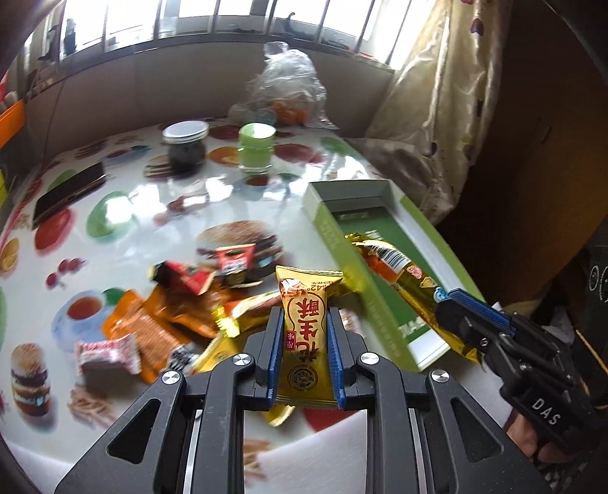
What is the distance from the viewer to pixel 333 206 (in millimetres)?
311

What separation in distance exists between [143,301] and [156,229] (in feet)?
0.321

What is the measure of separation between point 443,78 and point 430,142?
0.220m

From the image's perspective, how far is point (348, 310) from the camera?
212 mm

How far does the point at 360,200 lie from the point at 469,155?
0.509m

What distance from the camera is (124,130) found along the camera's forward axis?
38.6 centimetres

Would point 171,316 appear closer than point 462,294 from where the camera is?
No

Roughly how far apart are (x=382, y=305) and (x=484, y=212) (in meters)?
0.837

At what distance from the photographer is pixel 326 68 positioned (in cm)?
50.8

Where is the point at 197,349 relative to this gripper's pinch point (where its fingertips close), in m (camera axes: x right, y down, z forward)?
(-0.084, 0.041, 0.034)

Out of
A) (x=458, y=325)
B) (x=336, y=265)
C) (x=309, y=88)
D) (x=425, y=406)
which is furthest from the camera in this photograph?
(x=309, y=88)

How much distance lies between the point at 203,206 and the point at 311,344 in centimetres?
23.3

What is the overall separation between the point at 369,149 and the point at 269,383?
712 mm

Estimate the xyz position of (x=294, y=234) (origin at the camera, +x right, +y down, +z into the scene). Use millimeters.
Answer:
(-9, -25, 273)

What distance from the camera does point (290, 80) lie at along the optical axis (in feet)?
1.248

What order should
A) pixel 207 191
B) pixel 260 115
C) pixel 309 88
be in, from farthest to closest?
1. pixel 260 115
2. pixel 309 88
3. pixel 207 191

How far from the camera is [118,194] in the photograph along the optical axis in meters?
0.254

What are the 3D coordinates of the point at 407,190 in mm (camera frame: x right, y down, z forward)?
(318, -194, 632)

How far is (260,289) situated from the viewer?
0.718 ft

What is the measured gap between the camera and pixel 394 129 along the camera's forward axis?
2.166ft

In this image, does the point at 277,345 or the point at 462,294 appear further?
the point at 462,294

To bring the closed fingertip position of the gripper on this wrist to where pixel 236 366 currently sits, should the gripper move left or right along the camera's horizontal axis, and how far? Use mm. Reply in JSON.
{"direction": "left", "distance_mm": 23}

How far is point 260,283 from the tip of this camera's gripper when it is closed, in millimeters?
80

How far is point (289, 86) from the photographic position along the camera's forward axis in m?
0.390

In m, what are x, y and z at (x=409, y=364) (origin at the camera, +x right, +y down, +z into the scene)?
(0.094, 0.095, 0.172)

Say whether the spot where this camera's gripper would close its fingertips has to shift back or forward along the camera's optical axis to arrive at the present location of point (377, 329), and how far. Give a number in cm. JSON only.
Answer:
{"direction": "forward", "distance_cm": 7.7}
